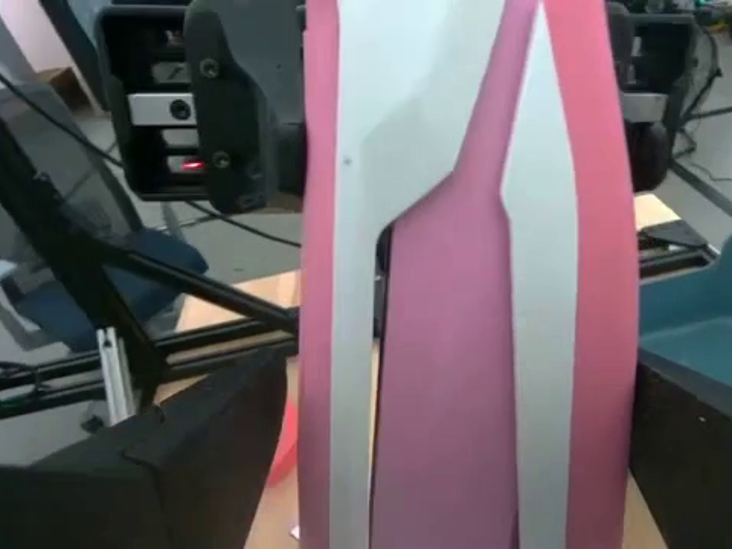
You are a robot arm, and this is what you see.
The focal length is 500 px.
Report the depth value at the point at (699, 121).
262.9 centimeters
Q: distance between the point at (234, 525) and the point at (719, 224)?
239.5 centimeters
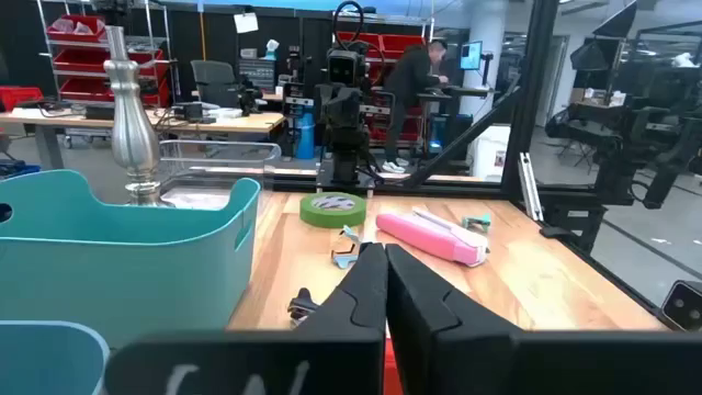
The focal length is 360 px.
Report the depth value at the point at (70, 179).
42.6 centimeters
Q: distance between the point at (70, 179) and the point at (678, 237)?
353.4 centimeters
